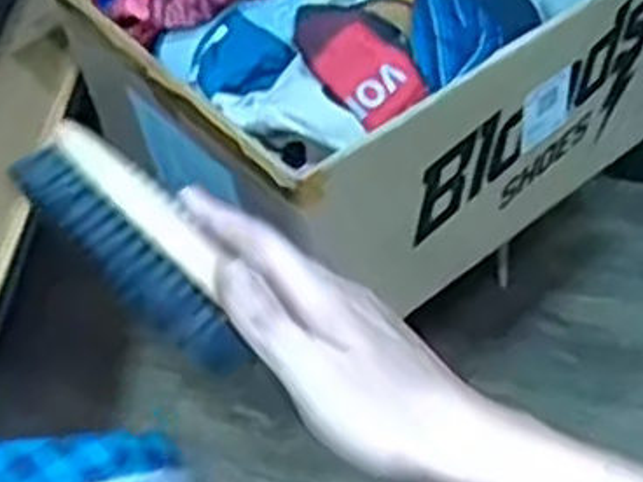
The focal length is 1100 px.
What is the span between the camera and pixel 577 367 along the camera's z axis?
6.019 ft

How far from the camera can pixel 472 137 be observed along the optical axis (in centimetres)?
120.9

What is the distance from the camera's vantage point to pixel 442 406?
434 millimetres

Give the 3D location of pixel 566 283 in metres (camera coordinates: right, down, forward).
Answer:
(0.428, 0.075, 1.897)

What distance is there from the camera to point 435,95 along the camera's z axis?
1139 mm

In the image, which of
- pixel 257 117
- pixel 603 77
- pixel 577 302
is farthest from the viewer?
pixel 577 302

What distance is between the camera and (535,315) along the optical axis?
1.862 m

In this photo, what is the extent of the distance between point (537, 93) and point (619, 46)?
13.4 centimetres

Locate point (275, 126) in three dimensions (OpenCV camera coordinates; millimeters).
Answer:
(-48, -119, 1144)

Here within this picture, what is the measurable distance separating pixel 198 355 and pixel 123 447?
0.052m

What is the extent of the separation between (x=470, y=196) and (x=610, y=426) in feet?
2.313

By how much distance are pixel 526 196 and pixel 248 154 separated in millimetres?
414

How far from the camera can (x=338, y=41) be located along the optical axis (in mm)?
1156

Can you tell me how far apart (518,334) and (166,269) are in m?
1.453

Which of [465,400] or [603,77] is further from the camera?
[603,77]

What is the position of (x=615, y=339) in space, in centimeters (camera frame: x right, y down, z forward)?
(50.8, 17.1, 187.5)

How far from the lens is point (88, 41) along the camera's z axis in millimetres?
1327

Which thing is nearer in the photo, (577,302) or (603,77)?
(603,77)

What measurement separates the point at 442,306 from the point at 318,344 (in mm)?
1470

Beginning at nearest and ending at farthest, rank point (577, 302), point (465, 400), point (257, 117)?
1. point (465, 400)
2. point (257, 117)
3. point (577, 302)

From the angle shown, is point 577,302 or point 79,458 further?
point 577,302

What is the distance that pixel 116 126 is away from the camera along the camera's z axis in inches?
56.51

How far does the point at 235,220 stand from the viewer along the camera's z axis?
478 millimetres
